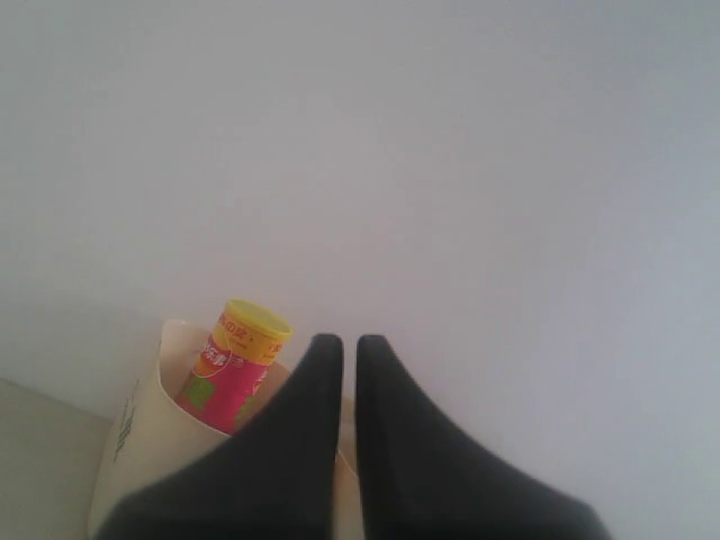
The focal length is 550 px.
Give me the range from the camera to the surface at x=451, y=104. Tell me briefly.
Answer: About 61.7 centimeters.
What's the distance between the surface at x=327, y=213 and the surface at x=711, y=307? Tell me briefly.
Answer: It's about 53.3 centimeters.
Find the distance between the surface at x=137, y=440 and the camera. Tell me briefly.
Answer: 44.5 centimeters.
distance from camera to the surface at x=17, y=311? Tell me briefly.
Answer: That's 60.0 centimeters.
Now determine: the surface at x=711, y=307 or the surface at x=325, y=177, which is farther from the camera? Tell me briefly.
Answer: The surface at x=711, y=307, I'd say.
What's the z-distance of the surface at x=475, y=237 from the camera? Tell me briefly.
Answer: 67.6 centimeters from the camera.
How long would a straight line from the surface at x=137, y=440 to the surface at x=475, y=237 be? Tell me briefly.
Answer: Best guess: 42.6 centimeters.
The surface at x=327, y=213 — depth? Tell me briefly.
Answer: It's about 64.0 centimeters away.
